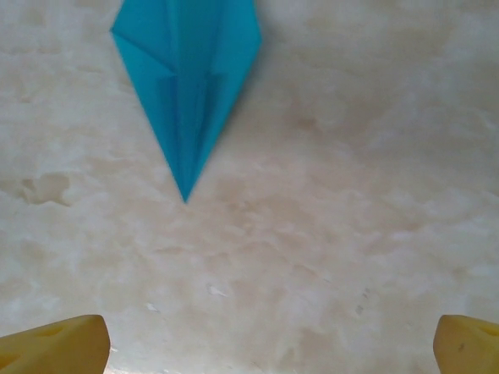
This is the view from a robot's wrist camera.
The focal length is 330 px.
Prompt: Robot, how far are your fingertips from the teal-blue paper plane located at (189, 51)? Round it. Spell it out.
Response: twenty-three centimetres

